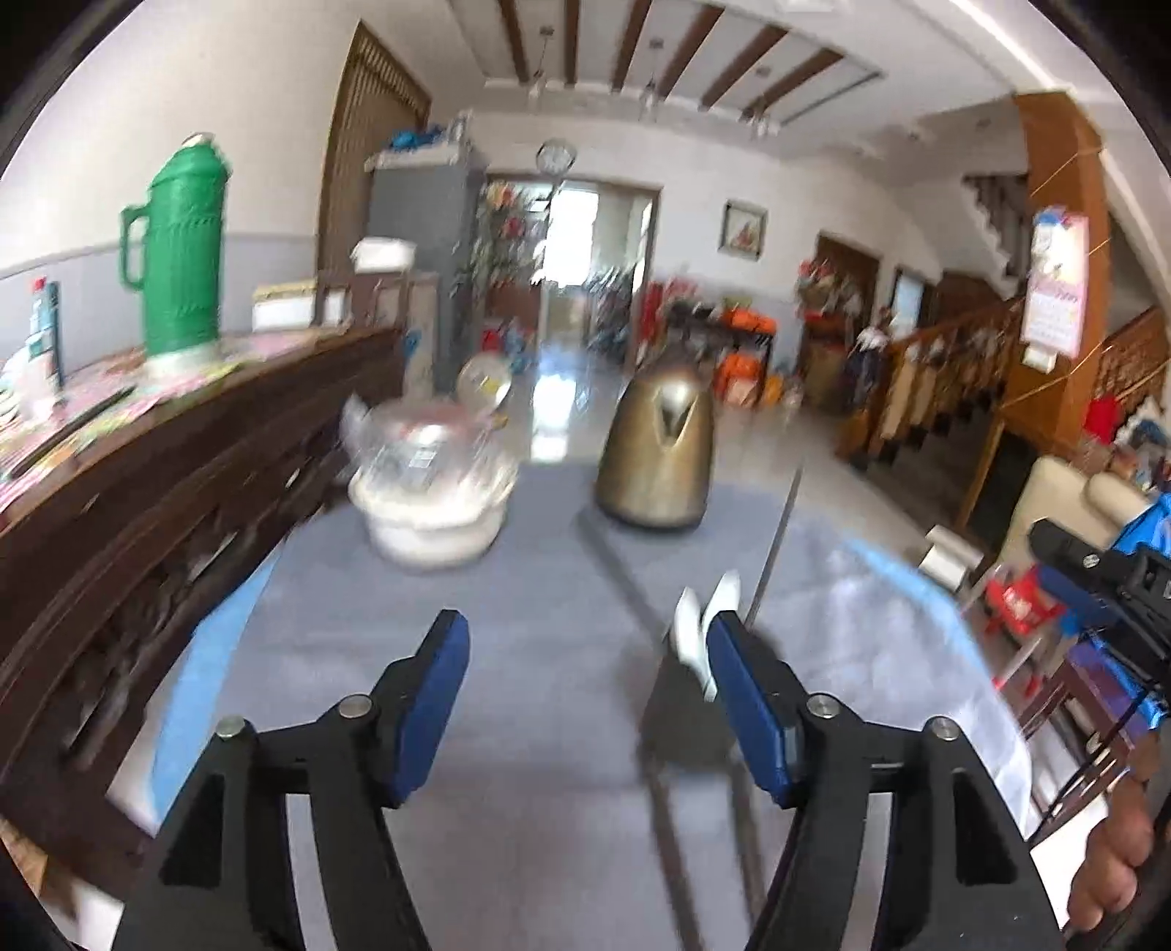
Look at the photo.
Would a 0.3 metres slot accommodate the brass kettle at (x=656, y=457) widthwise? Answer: Yep.
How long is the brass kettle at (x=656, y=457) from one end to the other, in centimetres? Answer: 21.7 centimetres.
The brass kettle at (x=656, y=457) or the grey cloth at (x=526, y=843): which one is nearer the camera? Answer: The grey cloth.
